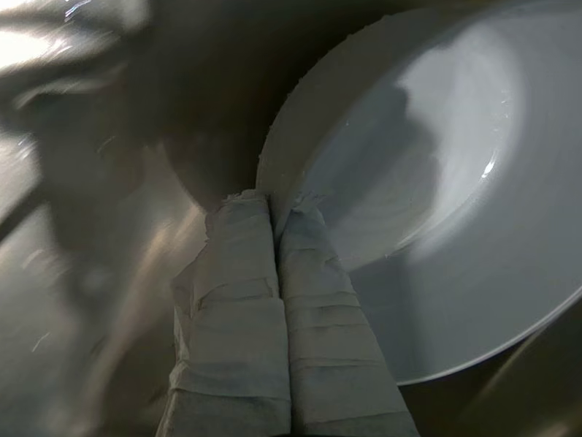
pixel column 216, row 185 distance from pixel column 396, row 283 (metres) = 0.083
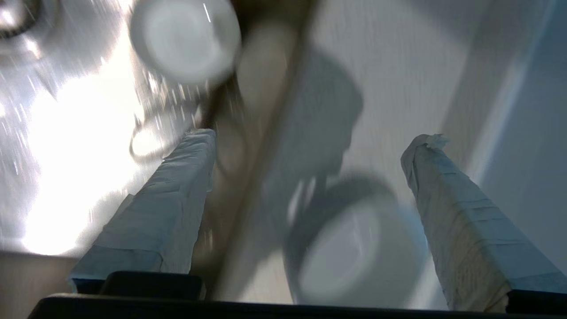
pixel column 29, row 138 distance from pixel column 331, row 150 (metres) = 0.327
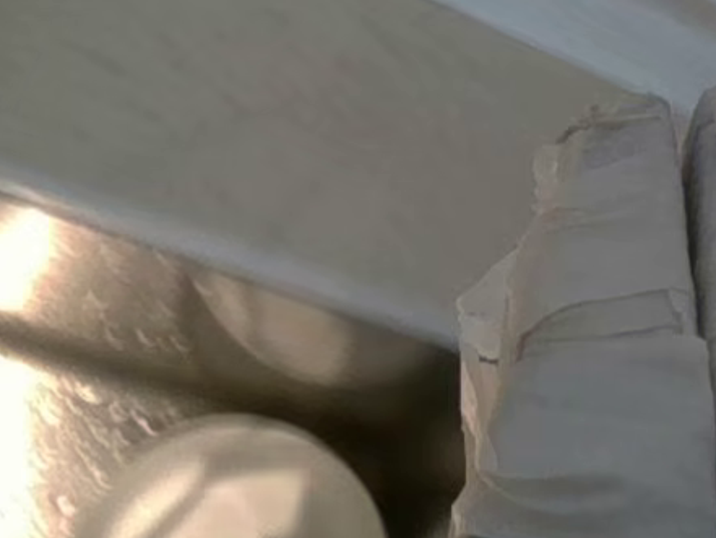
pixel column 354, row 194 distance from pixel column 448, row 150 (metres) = 0.027
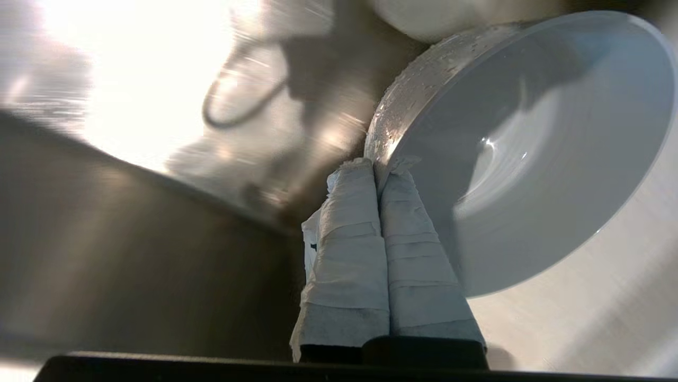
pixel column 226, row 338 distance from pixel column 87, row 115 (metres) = 0.230
